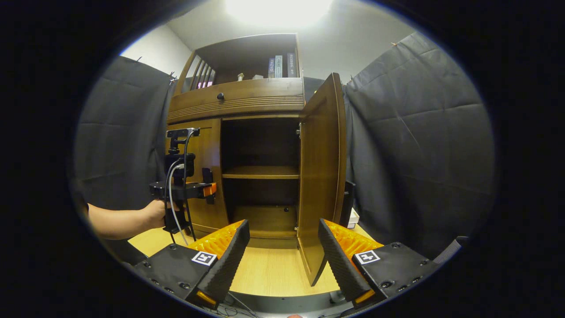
<question>Work out how far the spot at pixel column 347, row 246 is from the camera's viewpoint. [centimeters]</question>
<answer>8.4</answer>
<question>Work out how far the spot at pixel column 250, row 139 is from the camera's viewpoint. [centimeters]</question>
<answer>71.2</answer>
<question>Work out how far the spot at pixel column 197, row 90 is from the camera's viewpoint. [centimeters]</question>
<answer>36.6</answer>
<question>Work out how far the spot at pixel column 185, row 100 is from the camera's viewpoint. [centimeters]</question>
<answer>36.9</answer>
